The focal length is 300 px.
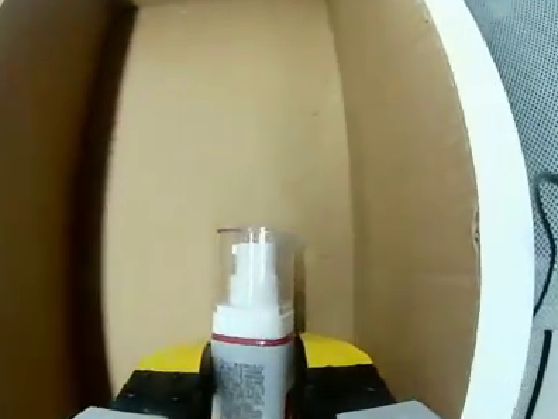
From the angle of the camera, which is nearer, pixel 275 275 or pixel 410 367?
pixel 410 367

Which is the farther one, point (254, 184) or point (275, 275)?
point (254, 184)

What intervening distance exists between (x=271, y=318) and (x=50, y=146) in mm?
125

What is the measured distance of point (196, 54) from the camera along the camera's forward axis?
5.94 inches

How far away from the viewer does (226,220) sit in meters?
0.139

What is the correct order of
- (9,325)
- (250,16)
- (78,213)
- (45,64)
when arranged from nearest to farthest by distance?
(9,325) < (45,64) < (78,213) < (250,16)

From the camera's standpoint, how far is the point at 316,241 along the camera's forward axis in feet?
0.466

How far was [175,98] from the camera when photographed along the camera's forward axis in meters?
0.146

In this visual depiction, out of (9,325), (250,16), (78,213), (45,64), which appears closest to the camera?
(9,325)

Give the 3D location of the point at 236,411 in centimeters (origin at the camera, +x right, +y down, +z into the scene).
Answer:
(-1.4, 7.5, 9.1)

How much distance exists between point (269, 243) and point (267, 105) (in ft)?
0.257

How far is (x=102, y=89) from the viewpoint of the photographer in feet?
0.469

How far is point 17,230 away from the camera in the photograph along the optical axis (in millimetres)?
87

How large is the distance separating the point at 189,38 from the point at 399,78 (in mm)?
127

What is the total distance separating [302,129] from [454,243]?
0.332ft

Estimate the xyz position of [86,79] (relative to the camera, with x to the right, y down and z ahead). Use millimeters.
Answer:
(-107, -75, 132)

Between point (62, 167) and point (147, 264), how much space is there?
67mm

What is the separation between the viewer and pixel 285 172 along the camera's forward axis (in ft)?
0.476

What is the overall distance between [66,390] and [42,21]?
185 millimetres

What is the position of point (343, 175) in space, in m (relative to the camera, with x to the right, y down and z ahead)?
(0.033, -0.017, 0.148)

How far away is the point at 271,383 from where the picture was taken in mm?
94

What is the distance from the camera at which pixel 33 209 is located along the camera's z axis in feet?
0.320

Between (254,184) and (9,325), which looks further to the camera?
(254,184)
